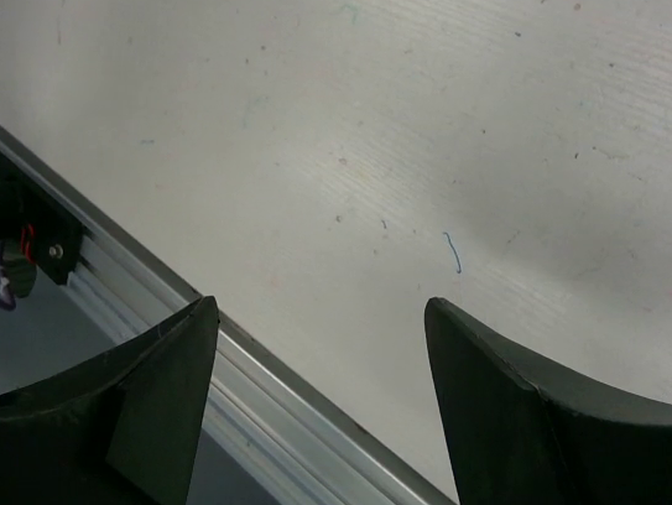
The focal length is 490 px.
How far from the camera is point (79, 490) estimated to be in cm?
6.7

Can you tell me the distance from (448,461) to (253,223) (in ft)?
0.652

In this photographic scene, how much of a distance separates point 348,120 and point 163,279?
0.207m

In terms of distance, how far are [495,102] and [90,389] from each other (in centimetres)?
23.2

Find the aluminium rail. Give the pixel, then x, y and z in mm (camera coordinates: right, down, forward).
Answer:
(292, 438), at (-31, 134, 351)

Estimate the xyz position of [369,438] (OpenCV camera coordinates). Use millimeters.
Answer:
(22, 123, 322)

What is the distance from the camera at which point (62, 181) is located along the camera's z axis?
0.454 metres

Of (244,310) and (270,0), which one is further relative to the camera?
(244,310)

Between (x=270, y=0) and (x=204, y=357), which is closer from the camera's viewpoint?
(x=204, y=357)

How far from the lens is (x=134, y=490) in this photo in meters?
0.085

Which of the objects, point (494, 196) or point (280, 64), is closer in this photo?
point (494, 196)

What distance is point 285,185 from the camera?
0.323 metres

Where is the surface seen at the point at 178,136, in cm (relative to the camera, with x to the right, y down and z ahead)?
(-11.9, -8.8, 36.5)

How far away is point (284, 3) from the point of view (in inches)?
11.85

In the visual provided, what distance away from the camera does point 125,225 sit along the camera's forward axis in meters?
0.414

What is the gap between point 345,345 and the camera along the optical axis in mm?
319

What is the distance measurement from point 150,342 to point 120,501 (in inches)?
1.26

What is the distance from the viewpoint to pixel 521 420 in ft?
0.258
